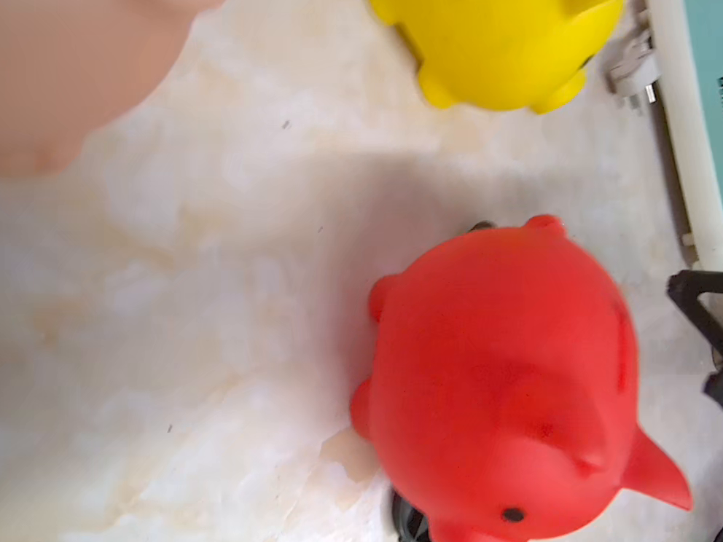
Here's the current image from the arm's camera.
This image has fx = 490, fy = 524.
Q: narrower than 5.7 centimetres, the red piggy bank @ (493, 408)? Format: JSON
A: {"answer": false}
Q: What depth does the camera see the red piggy bank @ (493, 408) at, in cm? Format: JSON
A: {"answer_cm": 14.9}
